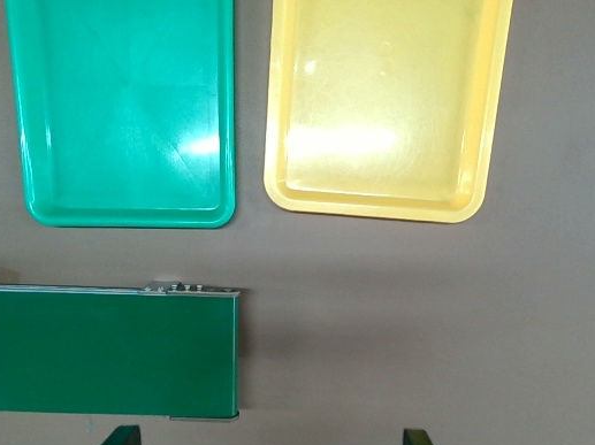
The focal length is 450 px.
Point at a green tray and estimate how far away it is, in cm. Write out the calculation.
Pixel: (124, 81)
Edges: (17, 113), (233, 113)
Size in the image = 233 - 17 = 216 px
Actual size ~ 25.1 cm
Depth = focal length * actual size / size in the image = 450 * 25.1 / 216 = 52.3 cm
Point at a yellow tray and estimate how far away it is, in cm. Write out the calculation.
Pixel: (386, 86)
Edges: (269, 99), (494, 112)
Size in the image = sqrt((494 - 269)**2 + (112 - 99)**2) = 225 px
Actual size ~ 26.3 cm
Depth = focal length * actual size / size in the image = 450 * 26.3 / 225 = 52.6 cm
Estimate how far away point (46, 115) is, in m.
0.54
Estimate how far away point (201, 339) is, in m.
0.52
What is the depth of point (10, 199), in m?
0.55
